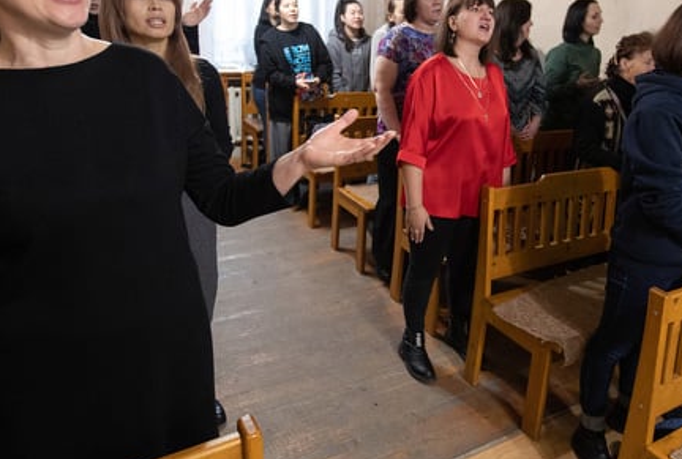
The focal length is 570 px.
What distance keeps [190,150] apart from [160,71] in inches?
5.4

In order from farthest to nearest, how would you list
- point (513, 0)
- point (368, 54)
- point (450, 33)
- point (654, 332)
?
point (368, 54), point (513, 0), point (450, 33), point (654, 332)

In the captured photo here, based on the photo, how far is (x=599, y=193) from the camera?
2053mm

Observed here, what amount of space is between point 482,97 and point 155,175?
4.27 feet

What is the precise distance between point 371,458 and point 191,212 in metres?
0.93

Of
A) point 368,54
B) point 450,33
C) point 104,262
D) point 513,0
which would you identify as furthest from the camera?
point 368,54

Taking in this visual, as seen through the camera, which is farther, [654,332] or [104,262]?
[654,332]

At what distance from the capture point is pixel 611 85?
2278mm

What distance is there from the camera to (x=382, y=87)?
7.80 ft

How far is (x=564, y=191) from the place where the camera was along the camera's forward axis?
195cm

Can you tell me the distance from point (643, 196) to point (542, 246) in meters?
0.67

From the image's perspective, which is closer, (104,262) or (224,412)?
(104,262)

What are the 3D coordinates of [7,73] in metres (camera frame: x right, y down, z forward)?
(-0.42, -0.20, 0.78)

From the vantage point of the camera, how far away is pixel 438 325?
252 centimetres

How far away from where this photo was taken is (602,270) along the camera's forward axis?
6.66ft

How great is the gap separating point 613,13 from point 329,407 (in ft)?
10.1

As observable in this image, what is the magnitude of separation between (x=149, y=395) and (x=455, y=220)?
4.27 feet

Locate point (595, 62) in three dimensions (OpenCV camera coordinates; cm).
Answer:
(146, -96, 305)

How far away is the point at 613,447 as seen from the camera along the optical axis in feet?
5.83

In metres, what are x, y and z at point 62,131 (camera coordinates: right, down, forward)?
(-0.36, -0.13, 0.79)

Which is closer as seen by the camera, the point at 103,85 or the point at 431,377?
the point at 103,85

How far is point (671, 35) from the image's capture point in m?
1.30

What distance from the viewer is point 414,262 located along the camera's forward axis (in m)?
2.04
